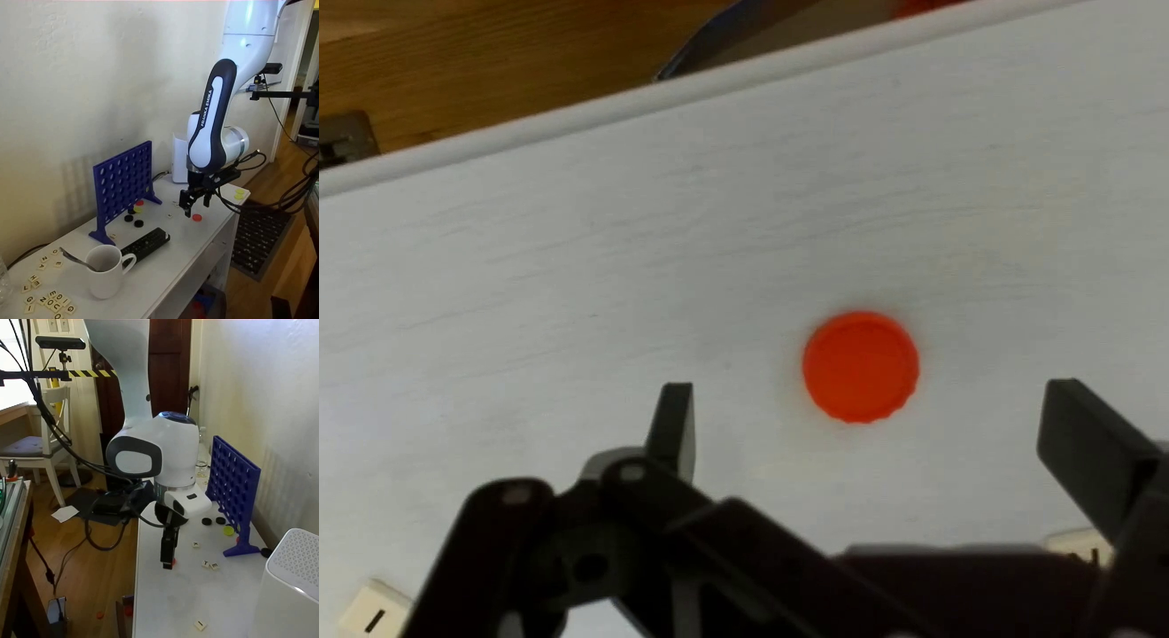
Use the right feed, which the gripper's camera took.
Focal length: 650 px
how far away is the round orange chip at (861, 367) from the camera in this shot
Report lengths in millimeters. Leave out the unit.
182

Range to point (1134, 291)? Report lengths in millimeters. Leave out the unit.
177

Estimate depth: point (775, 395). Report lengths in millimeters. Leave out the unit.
190

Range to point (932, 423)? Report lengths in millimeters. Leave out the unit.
191

